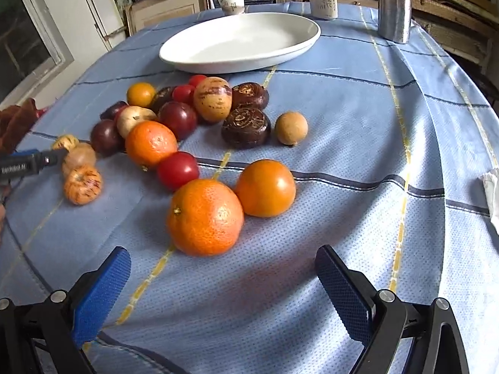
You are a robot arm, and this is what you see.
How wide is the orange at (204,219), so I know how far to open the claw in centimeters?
4
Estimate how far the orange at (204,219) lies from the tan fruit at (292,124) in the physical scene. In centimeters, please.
11
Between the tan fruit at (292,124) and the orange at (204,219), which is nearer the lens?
orange
